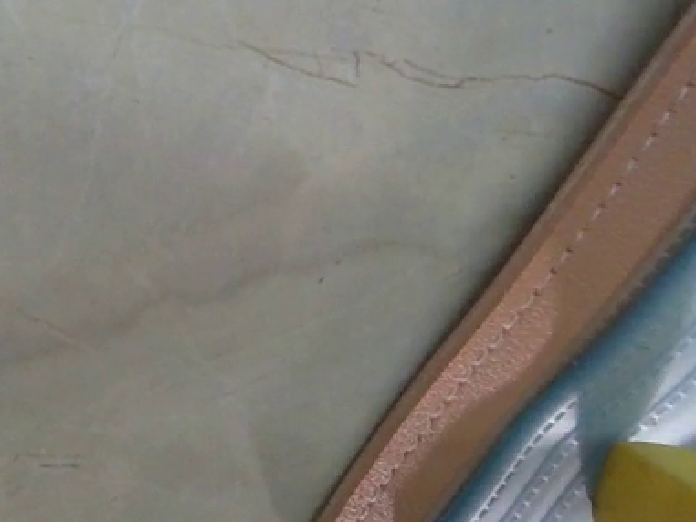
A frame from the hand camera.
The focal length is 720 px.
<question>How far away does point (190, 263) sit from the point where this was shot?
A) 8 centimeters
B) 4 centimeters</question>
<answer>A)</answer>
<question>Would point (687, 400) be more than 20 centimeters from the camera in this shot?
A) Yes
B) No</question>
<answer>B)</answer>
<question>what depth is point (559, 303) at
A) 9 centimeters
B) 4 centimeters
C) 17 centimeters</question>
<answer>A)</answer>
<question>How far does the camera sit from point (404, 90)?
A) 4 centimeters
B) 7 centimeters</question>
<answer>B)</answer>
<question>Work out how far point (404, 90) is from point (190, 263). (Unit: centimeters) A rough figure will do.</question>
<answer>3 centimeters.</answer>
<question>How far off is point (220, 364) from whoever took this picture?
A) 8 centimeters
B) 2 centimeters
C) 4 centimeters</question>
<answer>A)</answer>
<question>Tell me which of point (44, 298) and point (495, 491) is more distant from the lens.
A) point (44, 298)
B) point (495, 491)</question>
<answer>B)</answer>
